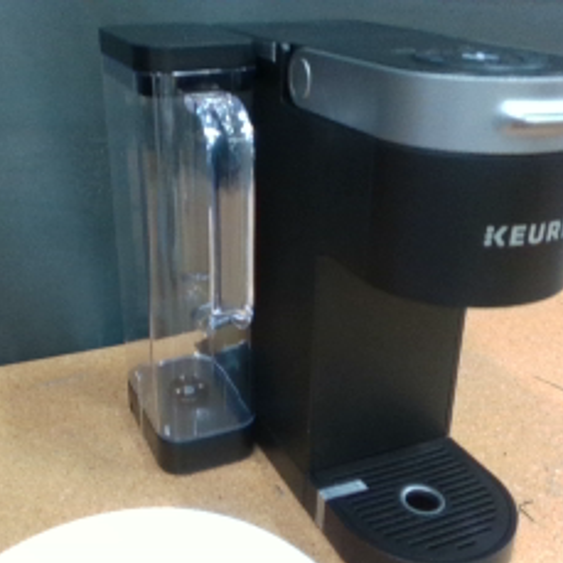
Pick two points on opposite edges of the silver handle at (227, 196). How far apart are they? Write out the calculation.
True size ≈ 14.4 cm
Edge pixels: (216, 91), (241, 325)
Size in pixels = √((241 - 216)² + (325 - 91)²) = 235 px
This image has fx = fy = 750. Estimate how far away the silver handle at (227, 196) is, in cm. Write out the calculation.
Depth = focal length · true size / size in pixels = 750 · 14.4 / 235 = 46.0 cm
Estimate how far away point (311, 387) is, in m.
0.485
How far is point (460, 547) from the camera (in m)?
0.455
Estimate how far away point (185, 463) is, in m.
0.553
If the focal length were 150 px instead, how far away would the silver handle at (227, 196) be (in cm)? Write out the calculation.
Depth = focal length · true size / size in pixels = 150 · 14.4 / 235 = 9.2 cm
